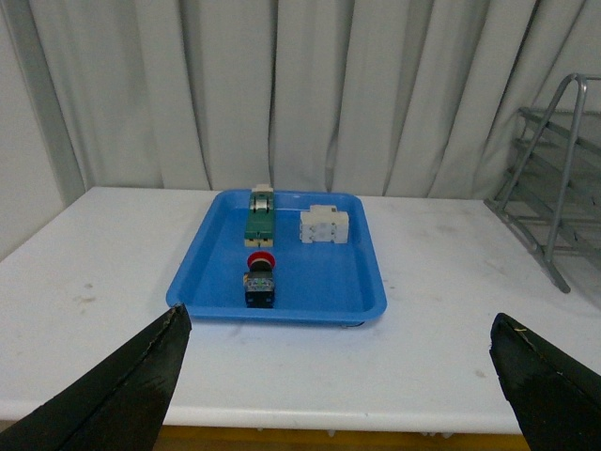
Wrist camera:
The surface at <211, 90> appears at a camera distance of 65 centimetres.
The surface at <501, 303> appears at a camera distance of 50 centimetres.
The surface at <206, 33> appears at a camera distance of 60 centimetres.
The surface at <453, 278> appears at a camera distance of 55 centimetres.
The surface at <427, 170> appears at a camera distance of 73 centimetres.
